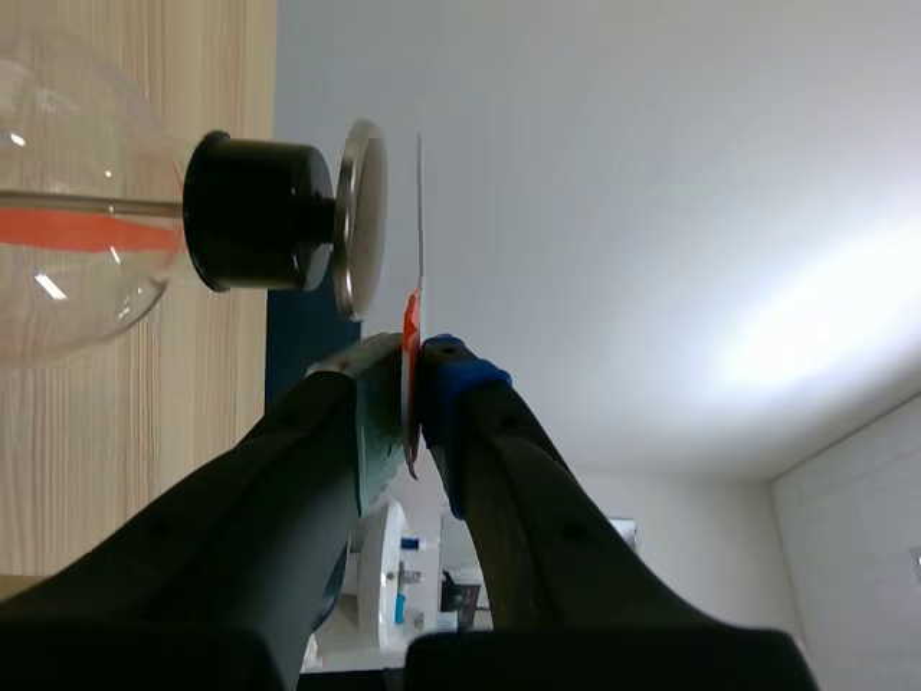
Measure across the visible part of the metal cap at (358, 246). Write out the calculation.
Real size ≈ 4.5 cm
Opposite edges: (356, 319), (364, 120)
Size in the image = √((364 - 356)² + (319 - 120)²) = 199 px
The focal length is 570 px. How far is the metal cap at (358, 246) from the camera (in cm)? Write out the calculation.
Depth = focal length · real size / size in the image = 570 · 4.5 / 199 = 12.9 cm
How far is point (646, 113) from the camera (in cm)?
106.5
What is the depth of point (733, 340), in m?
1.739
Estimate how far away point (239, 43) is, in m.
0.424
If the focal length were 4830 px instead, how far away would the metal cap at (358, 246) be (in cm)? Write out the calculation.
Depth = focal length · real size / size in the image = 4830 · 4.5 / 199 = 109.2 cm
